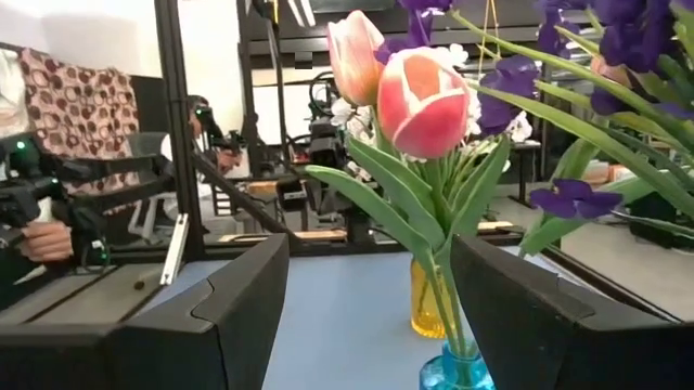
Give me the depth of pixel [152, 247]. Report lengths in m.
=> It's roughly 0.804 m from the lens.
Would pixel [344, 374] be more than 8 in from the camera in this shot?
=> Yes
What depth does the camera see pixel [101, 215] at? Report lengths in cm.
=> Depth: 74.8 cm.
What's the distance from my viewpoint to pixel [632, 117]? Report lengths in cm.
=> About 15.0 cm.
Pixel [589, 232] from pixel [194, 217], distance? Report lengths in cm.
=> It comes to 369.5 cm.
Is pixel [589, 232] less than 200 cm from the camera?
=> No
